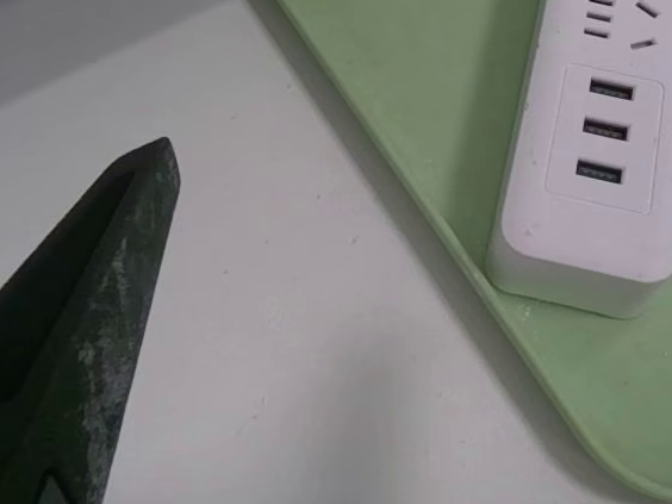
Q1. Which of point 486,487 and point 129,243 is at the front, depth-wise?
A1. Point 129,243

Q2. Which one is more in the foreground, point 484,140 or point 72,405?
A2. Point 72,405

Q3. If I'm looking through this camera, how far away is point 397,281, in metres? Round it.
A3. 0.23 meters

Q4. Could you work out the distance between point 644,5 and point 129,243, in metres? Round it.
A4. 0.19 meters

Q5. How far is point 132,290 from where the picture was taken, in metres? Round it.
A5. 0.10 meters

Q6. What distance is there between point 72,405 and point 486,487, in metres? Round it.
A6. 0.15 meters

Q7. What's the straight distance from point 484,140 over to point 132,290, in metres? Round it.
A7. 0.16 meters

